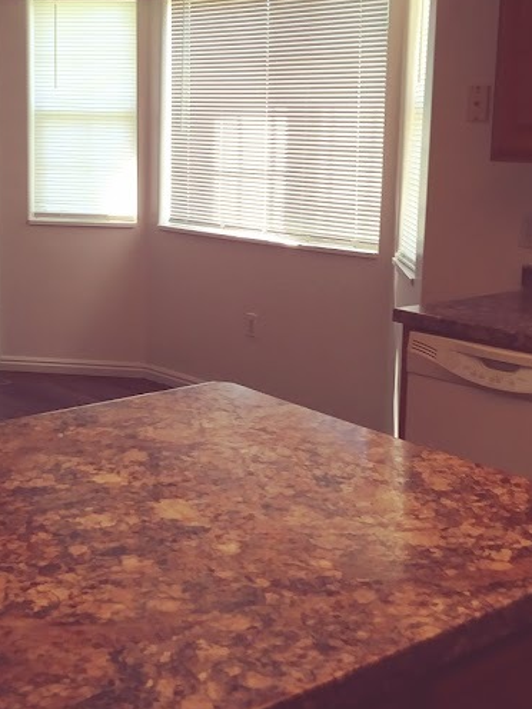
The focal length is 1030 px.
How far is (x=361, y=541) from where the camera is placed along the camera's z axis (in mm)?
1230

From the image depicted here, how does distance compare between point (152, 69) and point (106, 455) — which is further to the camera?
point (152, 69)

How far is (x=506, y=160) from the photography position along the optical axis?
3.28 m

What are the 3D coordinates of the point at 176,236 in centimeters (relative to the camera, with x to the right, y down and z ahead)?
(-49, -65, 565)

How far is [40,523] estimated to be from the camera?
124 cm

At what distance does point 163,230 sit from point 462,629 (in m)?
4.82

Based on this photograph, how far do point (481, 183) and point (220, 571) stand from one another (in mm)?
2794

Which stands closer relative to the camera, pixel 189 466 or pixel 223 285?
pixel 189 466

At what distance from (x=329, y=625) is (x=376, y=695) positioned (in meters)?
0.08

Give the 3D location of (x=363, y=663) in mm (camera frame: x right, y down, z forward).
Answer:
(87, 278, 959)

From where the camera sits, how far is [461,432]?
2.99 m

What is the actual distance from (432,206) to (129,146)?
8.04 feet

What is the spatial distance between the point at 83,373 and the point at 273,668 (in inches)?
201

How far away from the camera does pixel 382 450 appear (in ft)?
5.16

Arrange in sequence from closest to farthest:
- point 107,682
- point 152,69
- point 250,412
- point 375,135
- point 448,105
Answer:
point 107,682 → point 250,412 → point 448,105 → point 375,135 → point 152,69

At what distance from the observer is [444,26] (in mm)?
3662

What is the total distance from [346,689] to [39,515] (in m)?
0.49

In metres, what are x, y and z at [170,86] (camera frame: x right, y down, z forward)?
(-0.52, -1.48, 5.58)

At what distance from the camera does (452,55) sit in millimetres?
3661

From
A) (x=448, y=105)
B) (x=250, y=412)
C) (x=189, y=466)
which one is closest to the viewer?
(x=189, y=466)

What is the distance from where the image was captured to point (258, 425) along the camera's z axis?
1.67m

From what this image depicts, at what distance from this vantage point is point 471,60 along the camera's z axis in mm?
3621

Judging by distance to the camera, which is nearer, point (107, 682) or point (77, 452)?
point (107, 682)
